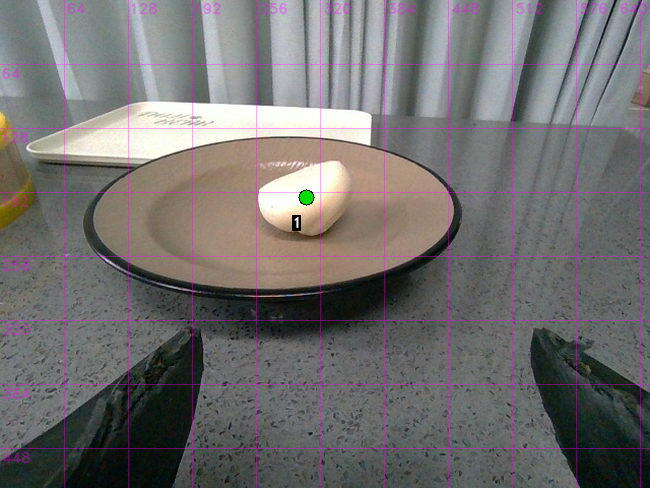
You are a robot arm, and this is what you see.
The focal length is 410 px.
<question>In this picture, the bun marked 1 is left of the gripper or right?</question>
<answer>left</answer>
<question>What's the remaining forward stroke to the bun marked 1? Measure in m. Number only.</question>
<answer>0.139</answer>
